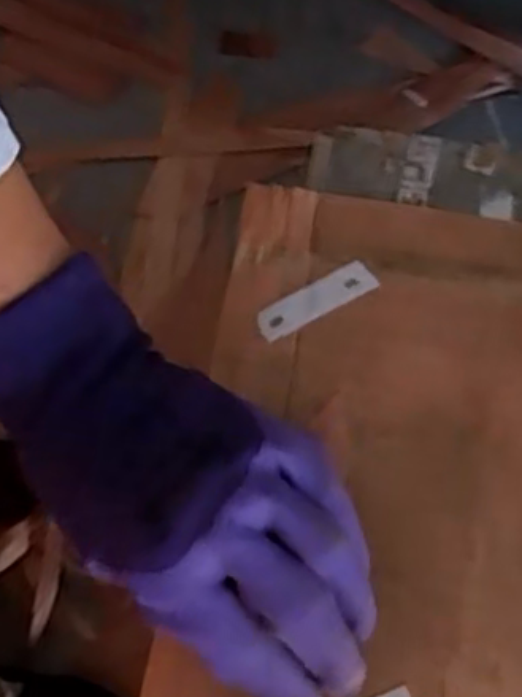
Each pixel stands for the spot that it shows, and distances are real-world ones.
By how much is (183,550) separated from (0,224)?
118 mm

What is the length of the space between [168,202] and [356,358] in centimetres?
100.6

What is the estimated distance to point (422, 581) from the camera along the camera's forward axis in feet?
1.096

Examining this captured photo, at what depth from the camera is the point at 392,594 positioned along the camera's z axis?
333mm

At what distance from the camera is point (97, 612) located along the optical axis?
46.10 inches

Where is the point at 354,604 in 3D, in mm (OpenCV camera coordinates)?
(31, 84, 311)

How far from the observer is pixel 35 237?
1.024 ft

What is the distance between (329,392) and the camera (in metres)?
0.356

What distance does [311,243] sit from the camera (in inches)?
14.56

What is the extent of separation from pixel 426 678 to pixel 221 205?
1.049 m

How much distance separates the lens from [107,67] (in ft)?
4.439

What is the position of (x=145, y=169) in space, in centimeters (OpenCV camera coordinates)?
(-16.1, -25.2, 131.1)

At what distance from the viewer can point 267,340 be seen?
0.366m

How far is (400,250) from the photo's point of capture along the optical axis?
36.5cm

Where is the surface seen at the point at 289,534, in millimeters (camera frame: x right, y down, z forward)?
(9, 58, 298)
